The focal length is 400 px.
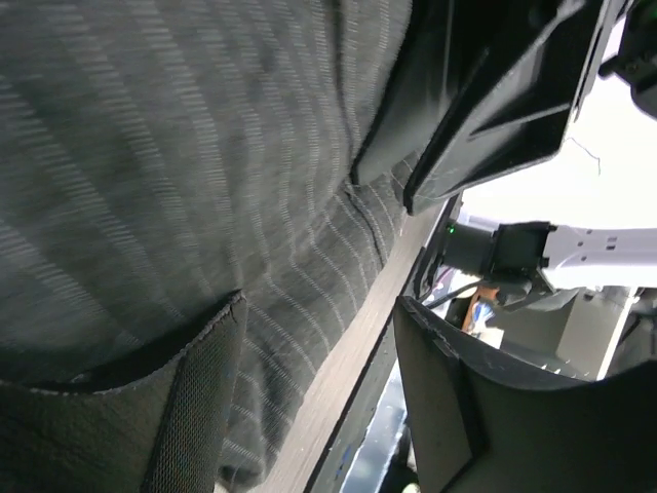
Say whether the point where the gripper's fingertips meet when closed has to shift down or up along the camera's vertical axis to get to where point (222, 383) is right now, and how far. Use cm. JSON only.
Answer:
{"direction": "down", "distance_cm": 2.1}

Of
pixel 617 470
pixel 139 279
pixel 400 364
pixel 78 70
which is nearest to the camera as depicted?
pixel 617 470

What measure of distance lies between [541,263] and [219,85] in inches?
18.34

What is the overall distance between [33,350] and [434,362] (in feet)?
0.277

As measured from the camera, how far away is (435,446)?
94 mm

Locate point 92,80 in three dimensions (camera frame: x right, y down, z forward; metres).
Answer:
(-0.041, -0.029, 0.070)

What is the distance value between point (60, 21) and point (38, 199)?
0.096ft

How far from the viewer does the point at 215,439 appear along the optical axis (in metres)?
0.110

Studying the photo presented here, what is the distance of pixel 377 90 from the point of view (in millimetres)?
164

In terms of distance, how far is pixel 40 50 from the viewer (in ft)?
0.204

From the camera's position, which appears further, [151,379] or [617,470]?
[151,379]

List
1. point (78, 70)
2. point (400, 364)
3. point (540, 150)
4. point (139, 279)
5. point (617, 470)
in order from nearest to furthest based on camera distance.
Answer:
point (617, 470), point (78, 70), point (139, 279), point (400, 364), point (540, 150)

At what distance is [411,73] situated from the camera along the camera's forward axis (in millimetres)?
170

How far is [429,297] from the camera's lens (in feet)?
1.863

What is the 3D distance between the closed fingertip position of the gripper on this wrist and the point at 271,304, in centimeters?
2.4

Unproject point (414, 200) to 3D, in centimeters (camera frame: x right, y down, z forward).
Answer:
(3.3, -1.9, 15.7)

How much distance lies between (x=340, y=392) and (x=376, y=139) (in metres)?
0.229

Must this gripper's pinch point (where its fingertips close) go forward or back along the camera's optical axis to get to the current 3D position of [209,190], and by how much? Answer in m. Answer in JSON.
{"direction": "back", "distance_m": 0.046}

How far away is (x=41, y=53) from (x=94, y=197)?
2.6cm

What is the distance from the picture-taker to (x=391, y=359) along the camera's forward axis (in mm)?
497

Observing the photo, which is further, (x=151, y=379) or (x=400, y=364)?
(x=400, y=364)

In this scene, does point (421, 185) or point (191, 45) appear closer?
point (191, 45)

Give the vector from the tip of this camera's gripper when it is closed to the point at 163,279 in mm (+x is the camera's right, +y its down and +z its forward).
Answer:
(-39, -10, -48)

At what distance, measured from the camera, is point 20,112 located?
0.063m

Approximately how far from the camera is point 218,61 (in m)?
0.091

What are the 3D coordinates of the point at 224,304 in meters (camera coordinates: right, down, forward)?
(-0.034, 0.018, 0.129)

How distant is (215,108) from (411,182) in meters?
0.086
